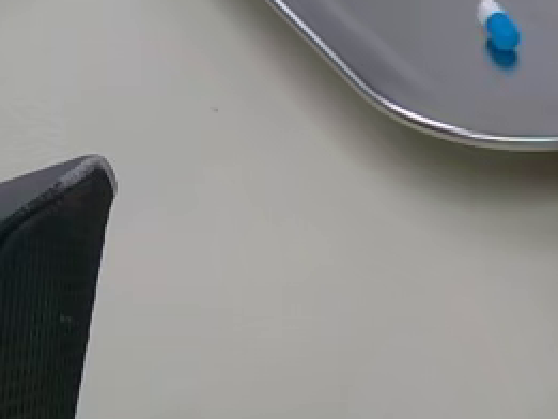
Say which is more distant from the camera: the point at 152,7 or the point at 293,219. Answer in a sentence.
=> Measured from the camera, the farther of the point at 152,7 and the point at 293,219 is the point at 152,7.
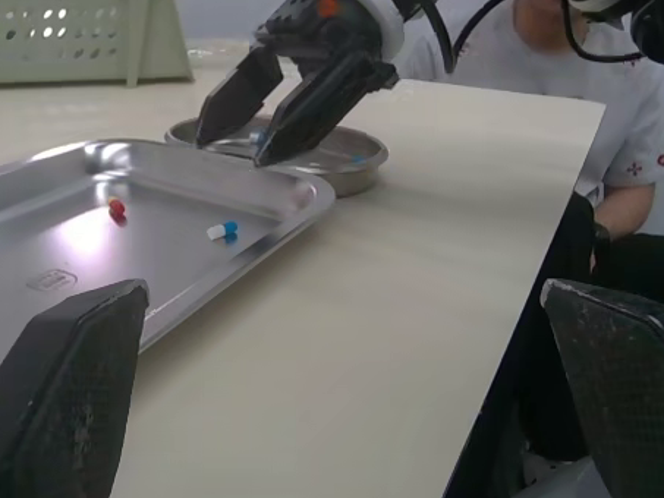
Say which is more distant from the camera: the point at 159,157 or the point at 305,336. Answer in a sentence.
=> Measured from the camera, the farther of the point at 159,157 and the point at 305,336 is the point at 159,157.
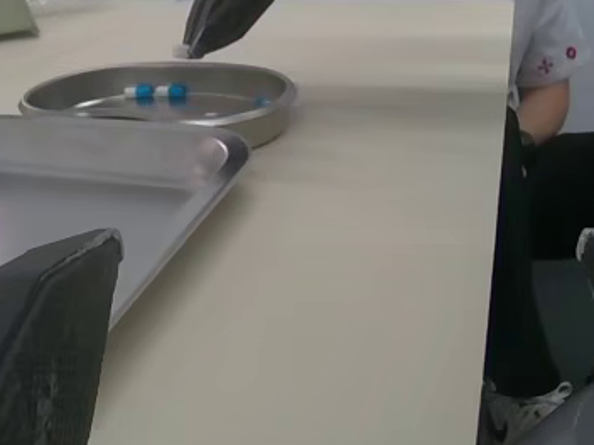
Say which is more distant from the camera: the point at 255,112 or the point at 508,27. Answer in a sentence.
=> Measured from the camera, the farther of the point at 255,112 and the point at 508,27 is the point at 508,27.
